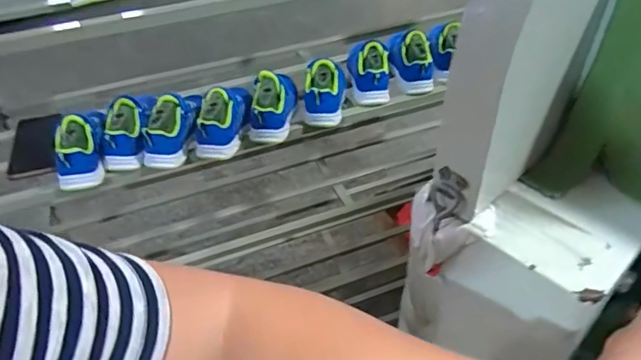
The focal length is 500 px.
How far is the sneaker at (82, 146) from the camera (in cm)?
75.4
